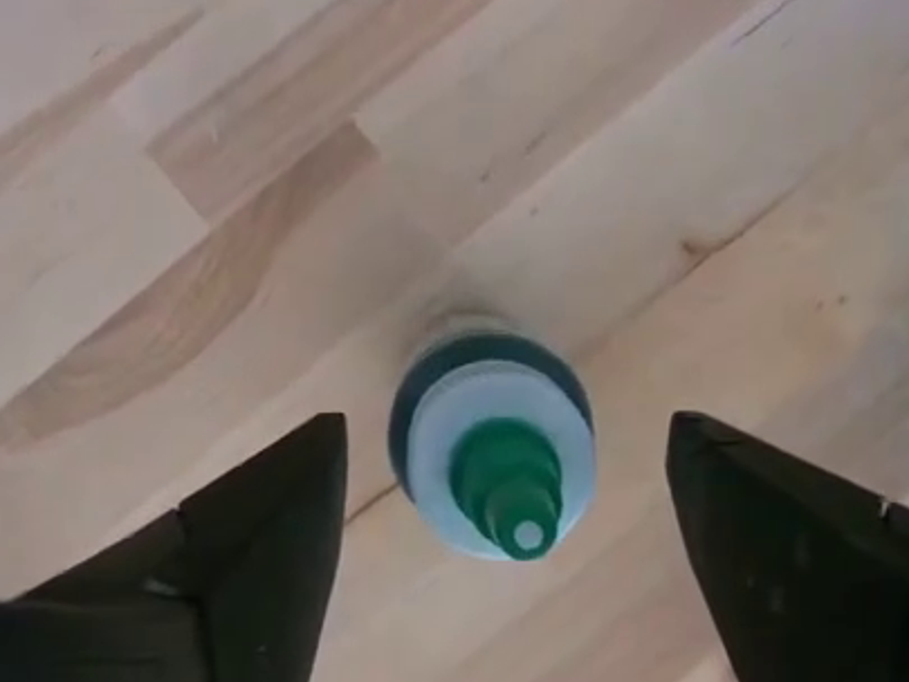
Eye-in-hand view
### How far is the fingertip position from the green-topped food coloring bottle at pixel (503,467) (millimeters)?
The fingertips are 20mm from the green-topped food coloring bottle at pixel (503,467).

